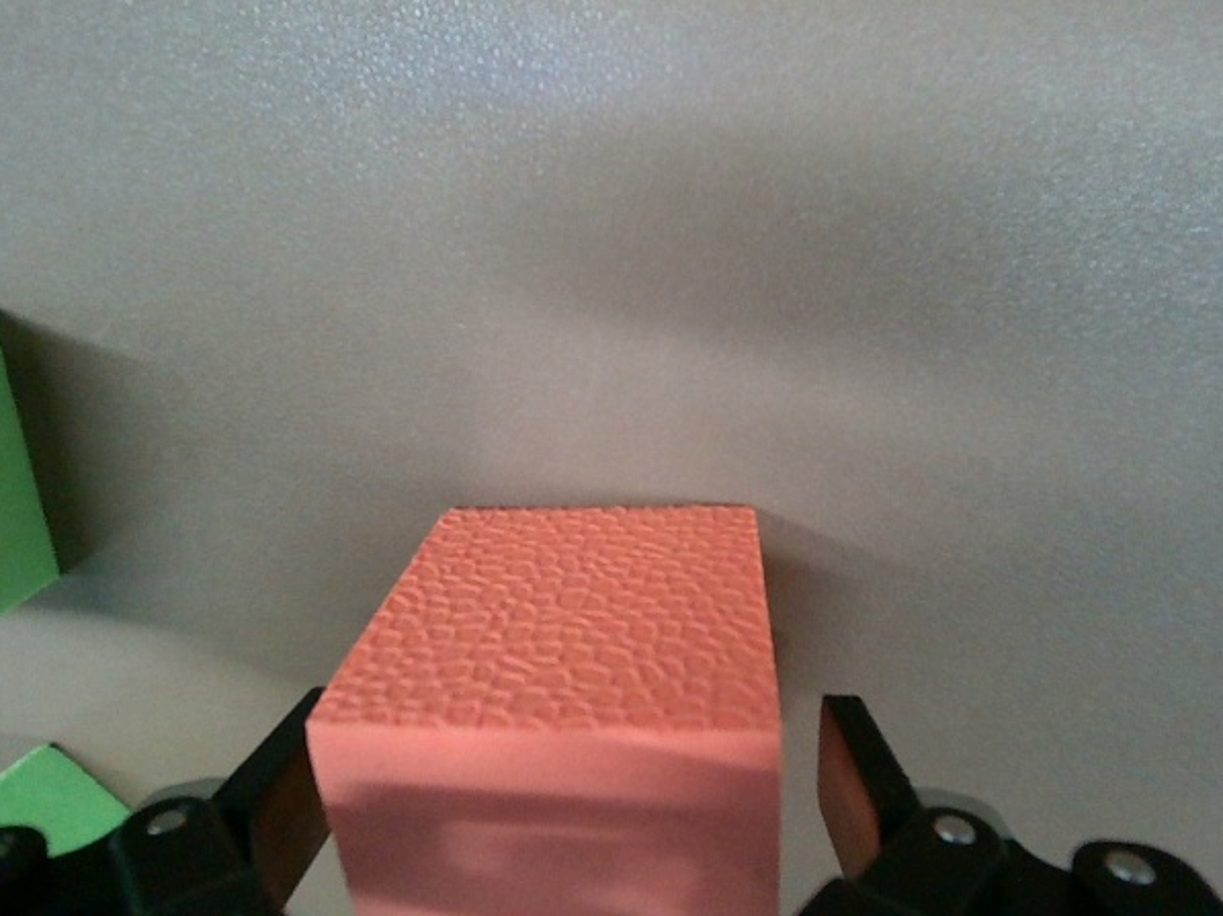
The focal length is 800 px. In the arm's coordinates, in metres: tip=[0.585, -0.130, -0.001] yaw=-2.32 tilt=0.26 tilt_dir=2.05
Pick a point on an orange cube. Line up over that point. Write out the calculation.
Orange cube: at (572, 650)
Going straight down, the gripper lands at: (591, 715)
Offset right in the image: about 0.006 m, after correcting for the viewing angle (in raw pixels, the point is left of the landing spot)
Offset up in the image: about 0.046 m
Image right, in the arm's axes = (cos(yaw), sin(yaw)) = (cos(-2.32), sin(-2.32)) = (-0.681, -0.732)
Image up, in the arm's axes = (-sin(yaw), cos(yaw)) = (0.732, -0.681)
Move = offset right * image right + offset up * image up = 0.006 * (-0.681, -0.732) + 0.046 * (0.732, -0.681) = (0.030, -0.036) m
Goal = tip + move = (0.585, -0.130) + (0.030, -0.036) = (0.615, -0.166) m
Length of the move = sqrt(0.030^2 + (-0.036)^2) = 0.047 m
Lined up before the move (within 0.02 m)? 0.047 >= 0.02, so no
